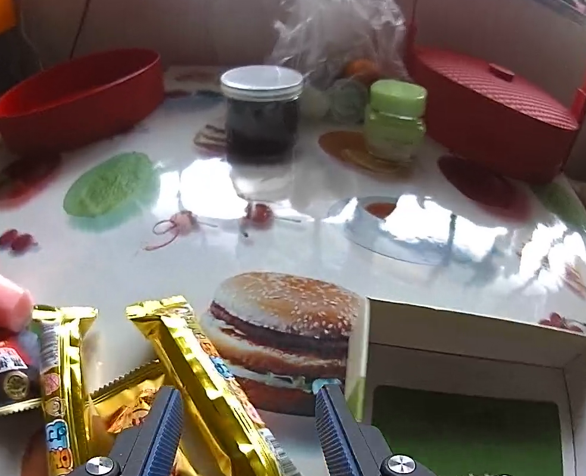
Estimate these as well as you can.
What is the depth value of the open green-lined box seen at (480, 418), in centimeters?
Maybe 15.1 centimeters.

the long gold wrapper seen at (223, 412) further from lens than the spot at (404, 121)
no

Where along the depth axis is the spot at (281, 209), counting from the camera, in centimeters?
25.7 centimeters, roughly.

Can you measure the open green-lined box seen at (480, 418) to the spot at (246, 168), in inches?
Somewhere around 9.5 inches.

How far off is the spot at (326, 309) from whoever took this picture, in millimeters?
It's 197 millimeters away.

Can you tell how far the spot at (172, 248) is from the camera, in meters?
Approximately 0.224 meters.

